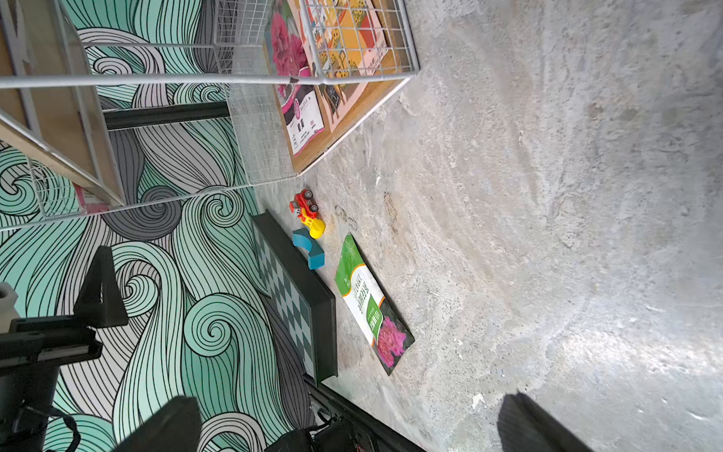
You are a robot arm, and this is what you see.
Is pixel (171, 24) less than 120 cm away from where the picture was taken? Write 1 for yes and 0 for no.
1

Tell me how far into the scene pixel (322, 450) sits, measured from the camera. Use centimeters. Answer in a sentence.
The range from the camera to pixel (322, 450) is 52.1 cm.

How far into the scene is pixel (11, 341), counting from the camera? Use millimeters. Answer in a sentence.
From the viewpoint of this photo, pixel (11, 341) is 240 mm away.

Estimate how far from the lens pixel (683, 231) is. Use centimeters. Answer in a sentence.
The depth of pixel (683, 231) is 14.0 cm.

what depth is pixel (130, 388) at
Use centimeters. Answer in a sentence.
Along the camera's viewing axis, pixel (130, 388) is 67.0 cm out.

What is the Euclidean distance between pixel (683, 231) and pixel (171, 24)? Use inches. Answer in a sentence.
Pixel (171, 24) lies at a distance from pixel (683, 231) of about 30.2 in.

